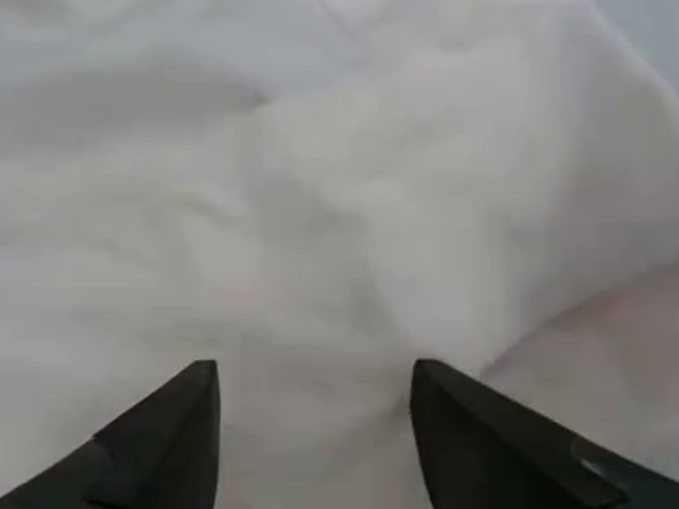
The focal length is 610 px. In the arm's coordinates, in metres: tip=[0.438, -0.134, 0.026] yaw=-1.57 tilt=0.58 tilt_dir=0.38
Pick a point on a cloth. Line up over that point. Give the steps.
Cloth: at (57, 166)
Going straight down, the gripper lands at: (324, 392)
Error right in the picture ~ -0.062 m
Error up in the picture ~ 0.053 m
Picture right, in the arm's axes = (cos(yaw), sin(yaw)) = (cos(-1.57), sin(-1.57)) = (0.001, -1.000)
Picture up, in the arm's axes = (-sin(yaw), cos(yaw)) = (1.000, 0.001)
Move = error right * picture right + error up * picture up = -0.062 * (0.001, -1.000) + 0.053 * (1.000, 0.001) = (0.053, 0.062) m
Target = tip + move = (0.438, -0.134) + (0.053, 0.062) = (0.491, -0.072) m
Distance to move = sqrt(0.053**2 + 0.062**2) = 0.082 m
Lined up before moving (within 0.02 m)? 0.082 >= 0.02, so no
